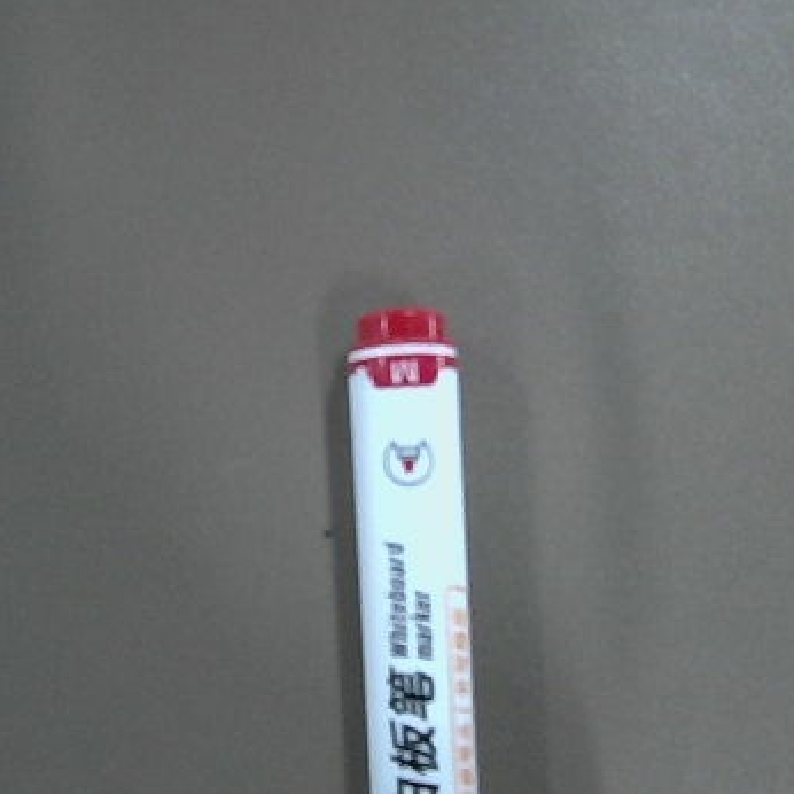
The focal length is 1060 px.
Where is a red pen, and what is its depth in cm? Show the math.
Position in the image: (414, 634)
Edges: (362, 680), (470, 674)
Size in the image = √((470 - 362)² + (680 - 674)²) = 108 px
True size ≈ 1.5 cm
Distance from the camera = focal length × true size / size in the image = 1060 × 1.5 / 108 = 14.7 cm
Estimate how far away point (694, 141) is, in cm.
16.1
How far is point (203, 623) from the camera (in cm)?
15.9
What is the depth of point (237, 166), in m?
0.161
